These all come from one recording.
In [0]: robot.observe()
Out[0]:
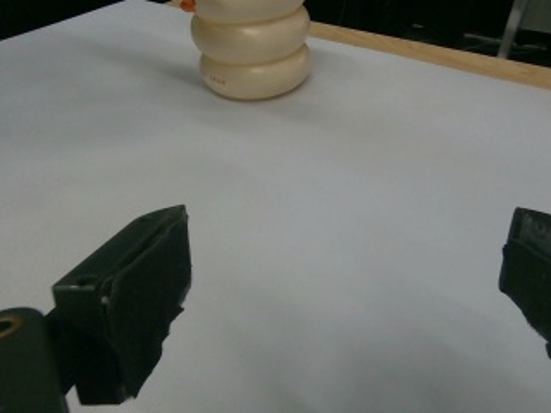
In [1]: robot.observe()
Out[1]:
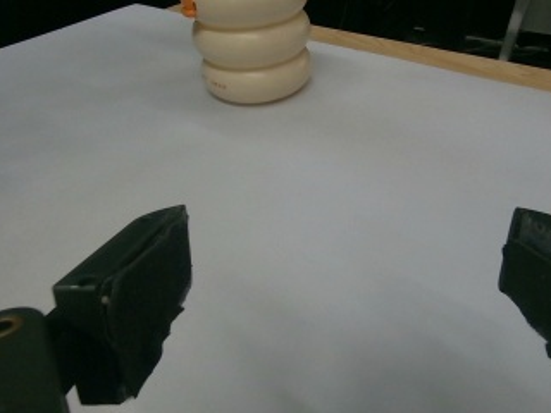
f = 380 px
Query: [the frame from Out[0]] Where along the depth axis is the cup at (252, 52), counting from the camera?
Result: 298 millimetres
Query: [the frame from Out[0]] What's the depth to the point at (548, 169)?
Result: 234 millimetres
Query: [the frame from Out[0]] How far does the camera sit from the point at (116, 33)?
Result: 495 millimetres
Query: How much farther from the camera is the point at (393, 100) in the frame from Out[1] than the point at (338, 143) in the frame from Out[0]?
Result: 43 millimetres
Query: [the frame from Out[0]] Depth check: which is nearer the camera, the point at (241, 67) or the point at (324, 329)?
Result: the point at (324, 329)
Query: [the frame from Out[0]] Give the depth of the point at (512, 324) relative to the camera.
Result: 163 millimetres
